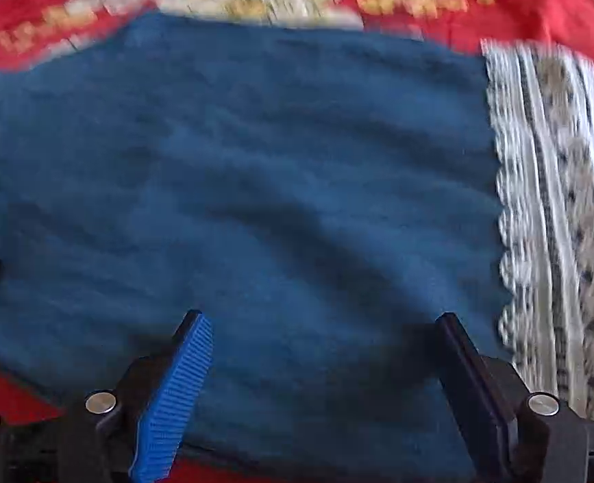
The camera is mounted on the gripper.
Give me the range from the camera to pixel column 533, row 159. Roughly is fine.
15 cm
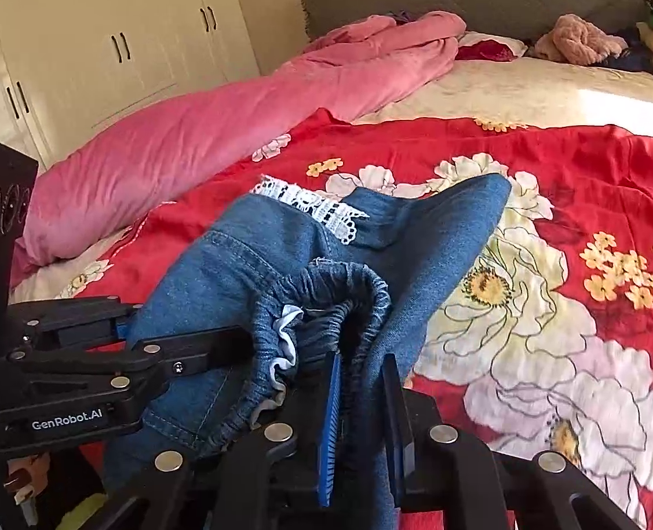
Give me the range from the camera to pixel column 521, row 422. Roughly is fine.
16 cm
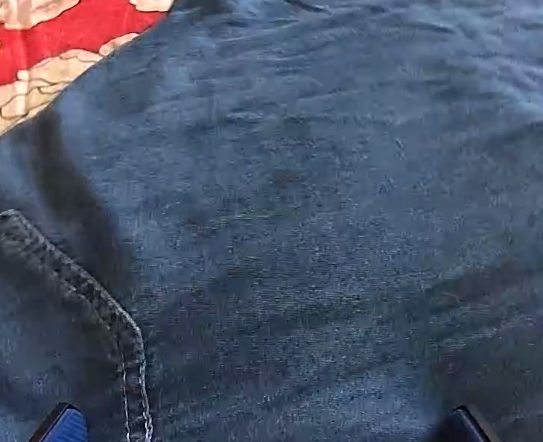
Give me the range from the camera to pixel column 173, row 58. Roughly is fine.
15 cm
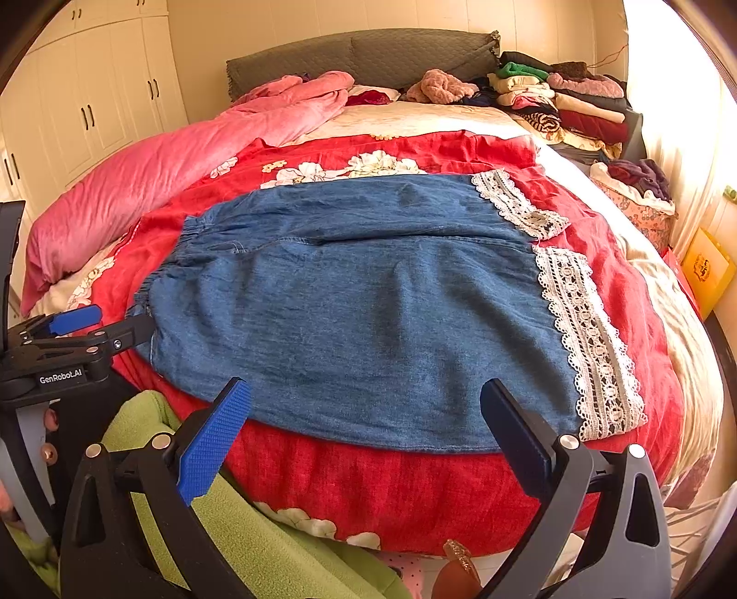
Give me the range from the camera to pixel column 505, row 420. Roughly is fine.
8 cm
